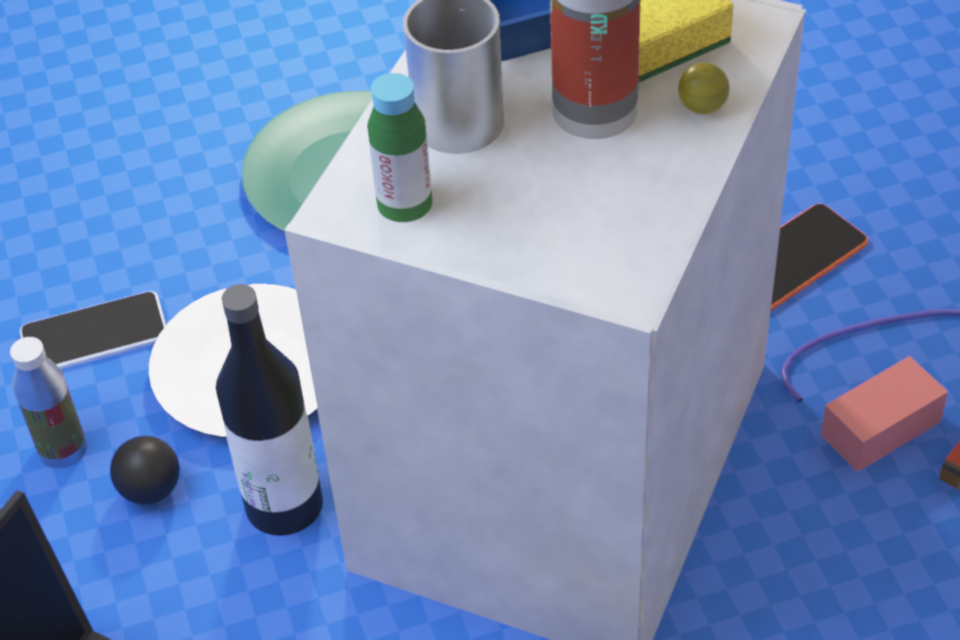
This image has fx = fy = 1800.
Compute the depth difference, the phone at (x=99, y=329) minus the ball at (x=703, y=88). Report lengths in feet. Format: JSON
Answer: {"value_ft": 1.7}
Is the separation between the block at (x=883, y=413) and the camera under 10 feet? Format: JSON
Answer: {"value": true}
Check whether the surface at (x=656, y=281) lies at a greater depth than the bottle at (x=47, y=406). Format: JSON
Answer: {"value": false}
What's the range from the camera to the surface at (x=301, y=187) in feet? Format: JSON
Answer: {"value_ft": 6.7}
